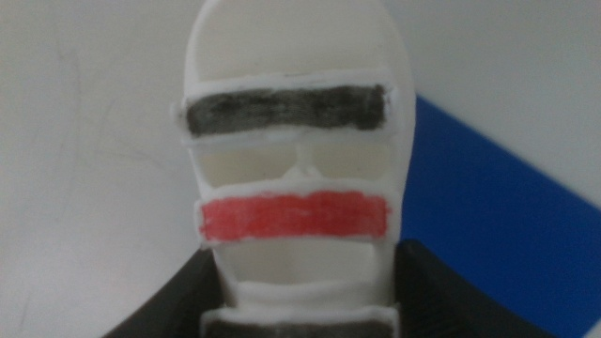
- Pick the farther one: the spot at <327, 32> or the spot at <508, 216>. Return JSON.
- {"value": "spot at <508, 216>"}
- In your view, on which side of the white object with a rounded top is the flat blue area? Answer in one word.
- Right
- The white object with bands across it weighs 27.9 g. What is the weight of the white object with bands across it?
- 27.9 g
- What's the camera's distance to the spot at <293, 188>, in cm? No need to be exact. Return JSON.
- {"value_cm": 8}
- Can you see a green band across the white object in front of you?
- No, there is no green band on it.
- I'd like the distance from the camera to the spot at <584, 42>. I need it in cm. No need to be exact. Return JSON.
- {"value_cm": 18}
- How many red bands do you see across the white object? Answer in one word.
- One
